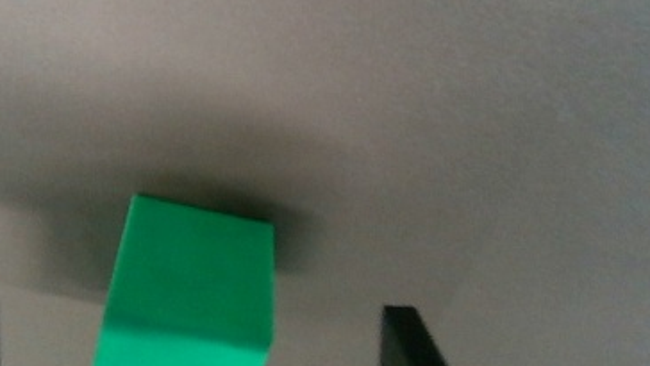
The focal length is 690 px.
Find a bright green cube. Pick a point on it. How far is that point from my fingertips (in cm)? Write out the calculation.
Where the fingertips would meet: at (188, 351), depth ≈ 16.4 cm
Bright green cube: at (186, 316), depth ≈ 13.4 cm
Forward = object depth − fingertip depth = 13.4 − 16.4 = -3.0 cm
Right of the fingertips ≈ 0.2 cm
Down from the fingertips ≈ -1.8 cm
Straight-line distance = √(forward² + right² + down²) = √((-3.0)² + 0.2² + (-1.8)²) = 3.5 cm
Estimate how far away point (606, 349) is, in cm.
17.2
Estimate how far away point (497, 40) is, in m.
0.130
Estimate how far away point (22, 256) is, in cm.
16.6
